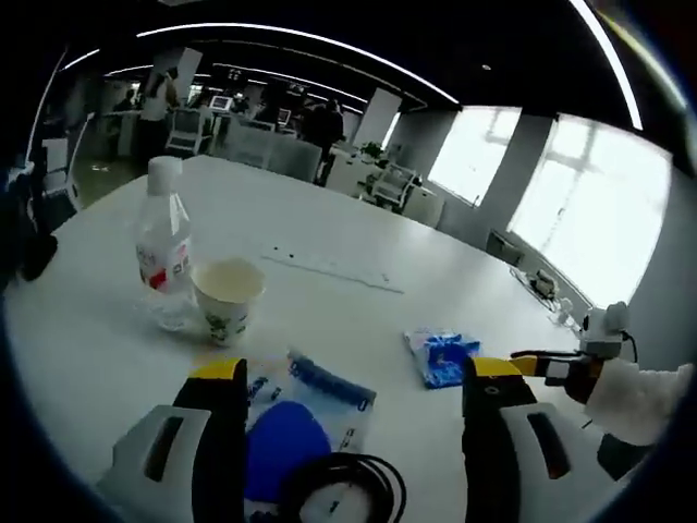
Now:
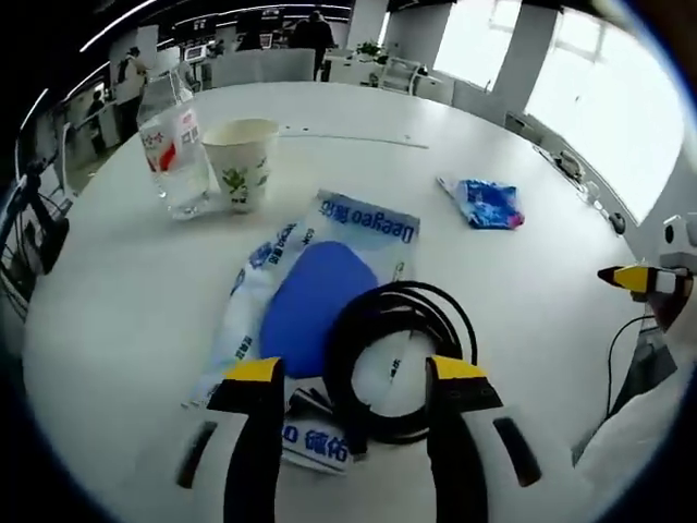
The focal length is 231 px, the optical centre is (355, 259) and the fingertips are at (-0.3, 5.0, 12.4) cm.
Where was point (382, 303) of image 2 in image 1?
[331, 463]
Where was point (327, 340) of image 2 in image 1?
[283, 482]
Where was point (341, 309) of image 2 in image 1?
[296, 462]
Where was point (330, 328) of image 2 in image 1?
[286, 474]
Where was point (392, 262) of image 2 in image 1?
[344, 428]
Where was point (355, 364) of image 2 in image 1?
[305, 501]
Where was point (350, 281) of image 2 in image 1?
[306, 441]
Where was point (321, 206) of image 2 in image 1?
[291, 366]
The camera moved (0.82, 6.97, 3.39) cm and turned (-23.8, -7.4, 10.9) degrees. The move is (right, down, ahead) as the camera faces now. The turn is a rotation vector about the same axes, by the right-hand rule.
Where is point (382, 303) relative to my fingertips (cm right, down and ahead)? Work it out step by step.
In image 1: (331, 463)
Lens distortion: too large to triangulate
Depth by eye ≈ 16.3 cm
Right of the camera = (x − centre x) × depth ÷ focal length = (382 − 355) × 16.3 ÷ 231 = 1.9 cm
Down from the camera = (y − centre y) × depth ÷ focal length = (303 − 259) × 16.3 ÷ 231 = 3.1 cm
Offset = (right, down, depth) − fingertips = (1.9, 3.1, 16.3) − (-0.3, 5.0, 12.4) = (2.2, -1.9, 3.9) cm
Would the fingertips close on that exact spot? no
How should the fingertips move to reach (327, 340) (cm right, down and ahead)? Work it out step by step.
In image 1: (283, 482)
Lens distortion: too large to triangulate
Depth by eye ≈ 14.2 cm
Right of the camera ≈ -1.8 cm
Down from the camera ≈ 5.2 cm
Offset = (right, down, depth) − fingertips = (-1.8, 5.2, 14.2) − (-0.3, 5.0, 12.4) = (-1.5, 0.2, 1.8) cm
Would the fingertips close on that exact spot? no
